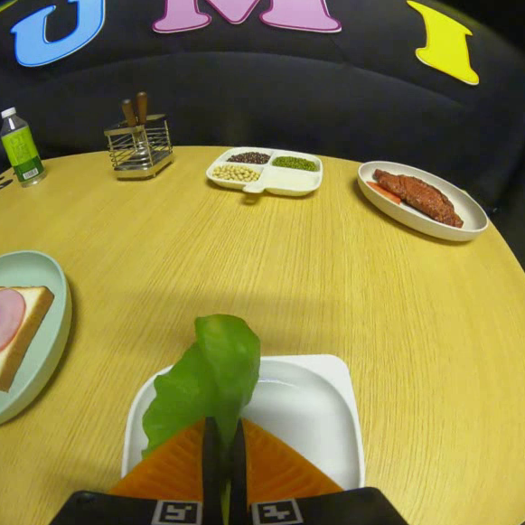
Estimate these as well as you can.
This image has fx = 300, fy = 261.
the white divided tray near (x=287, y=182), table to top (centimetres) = 1.9
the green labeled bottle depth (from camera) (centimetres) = 37.1
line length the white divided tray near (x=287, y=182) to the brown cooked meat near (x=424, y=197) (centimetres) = 19.0
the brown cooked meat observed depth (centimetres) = 30.5
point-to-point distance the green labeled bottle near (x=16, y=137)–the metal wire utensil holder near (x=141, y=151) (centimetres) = 30.0
